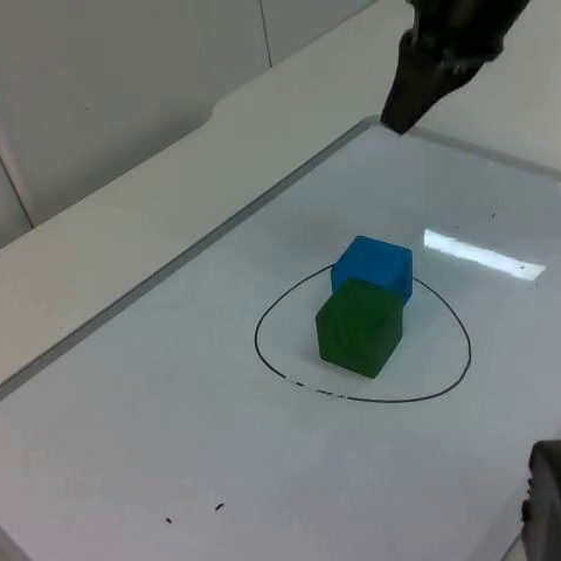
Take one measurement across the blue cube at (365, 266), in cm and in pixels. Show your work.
Actual size ~ 6.2 cm
Edges: (336, 261), (411, 275)
Size in pixels = sqrt((411 - 336)**2 + (275 - 261)**2) = 76 px
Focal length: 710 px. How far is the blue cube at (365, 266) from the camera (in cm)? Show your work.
Depth = focal length * actual size / size in pixels = 710 * 6.2 / 76 = 57.9 cm
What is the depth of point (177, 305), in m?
0.638
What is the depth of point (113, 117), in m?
0.826
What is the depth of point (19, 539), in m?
0.483
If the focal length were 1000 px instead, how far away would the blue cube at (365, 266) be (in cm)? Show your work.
Depth = focal length * actual size / size in pixels = 1000 * 6.2 / 76 = 81.6 cm
